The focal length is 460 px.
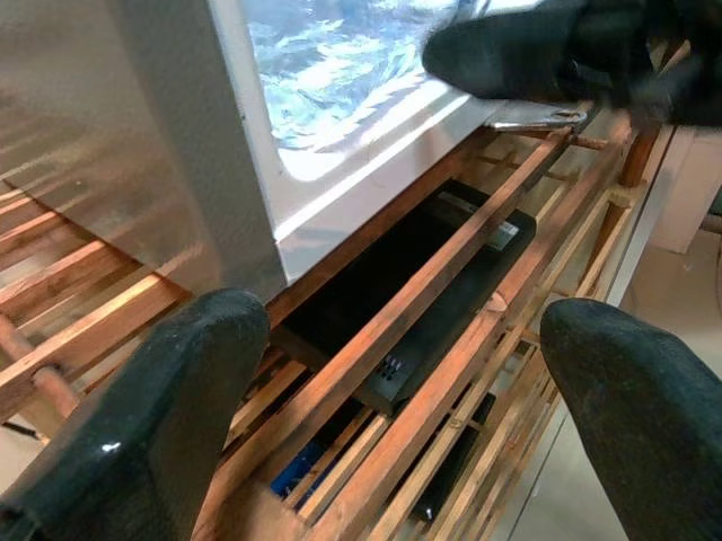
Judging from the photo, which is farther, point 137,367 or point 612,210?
point 612,210

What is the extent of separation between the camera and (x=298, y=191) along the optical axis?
0.525ft

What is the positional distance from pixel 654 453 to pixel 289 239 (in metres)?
0.12

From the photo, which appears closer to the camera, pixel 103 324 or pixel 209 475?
pixel 209 475

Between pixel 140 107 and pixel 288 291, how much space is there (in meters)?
0.09

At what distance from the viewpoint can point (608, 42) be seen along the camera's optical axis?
12.8 cm

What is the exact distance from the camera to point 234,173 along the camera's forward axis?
12.8 cm

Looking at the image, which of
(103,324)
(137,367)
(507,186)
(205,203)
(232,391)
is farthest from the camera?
(507,186)

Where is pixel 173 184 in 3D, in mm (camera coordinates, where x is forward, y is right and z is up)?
(125, -53, 24)

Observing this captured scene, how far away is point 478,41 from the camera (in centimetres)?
16.1

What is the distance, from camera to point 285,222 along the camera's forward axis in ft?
0.52

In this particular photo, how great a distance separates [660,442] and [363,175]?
0.15 meters

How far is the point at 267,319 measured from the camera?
10.3cm

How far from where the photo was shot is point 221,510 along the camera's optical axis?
0.12m

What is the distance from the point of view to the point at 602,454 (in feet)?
0.26

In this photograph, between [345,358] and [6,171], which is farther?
[6,171]

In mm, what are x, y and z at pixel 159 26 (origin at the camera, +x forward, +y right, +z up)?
(97, -44, 53)

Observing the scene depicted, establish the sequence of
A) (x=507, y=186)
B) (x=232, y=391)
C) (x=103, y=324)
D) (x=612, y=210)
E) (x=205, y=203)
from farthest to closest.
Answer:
(x=612, y=210) → (x=507, y=186) → (x=103, y=324) → (x=205, y=203) → (x=232, y=391)

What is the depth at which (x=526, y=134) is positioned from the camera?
0.28m

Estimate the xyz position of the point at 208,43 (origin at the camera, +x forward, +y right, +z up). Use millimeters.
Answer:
(106, -37, 54)

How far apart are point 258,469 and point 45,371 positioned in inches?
3.55

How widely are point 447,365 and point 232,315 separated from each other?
0.10 metres

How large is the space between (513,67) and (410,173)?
0.07 m
